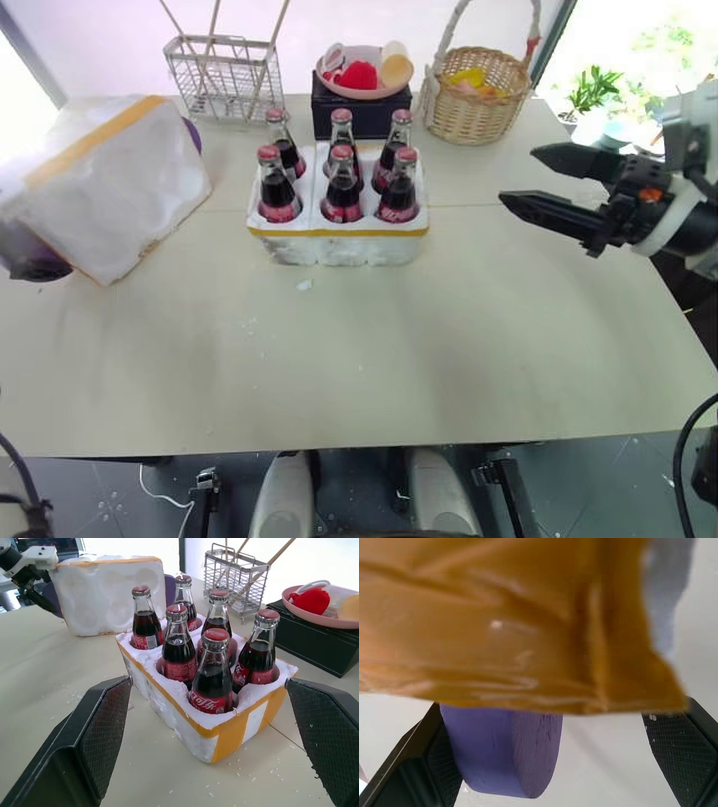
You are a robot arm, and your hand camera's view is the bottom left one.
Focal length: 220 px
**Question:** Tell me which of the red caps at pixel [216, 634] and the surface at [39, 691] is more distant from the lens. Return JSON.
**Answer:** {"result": "surface at [39, 691]"}

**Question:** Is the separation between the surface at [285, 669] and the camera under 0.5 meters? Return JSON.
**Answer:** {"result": true}

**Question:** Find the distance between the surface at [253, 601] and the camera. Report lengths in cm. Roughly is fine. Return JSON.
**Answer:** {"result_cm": 65}

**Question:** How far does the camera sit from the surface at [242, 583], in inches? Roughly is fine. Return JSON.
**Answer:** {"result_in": 24}

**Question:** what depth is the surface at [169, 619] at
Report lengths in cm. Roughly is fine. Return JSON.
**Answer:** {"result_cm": 27}

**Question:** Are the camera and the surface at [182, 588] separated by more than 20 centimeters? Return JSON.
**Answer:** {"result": true}

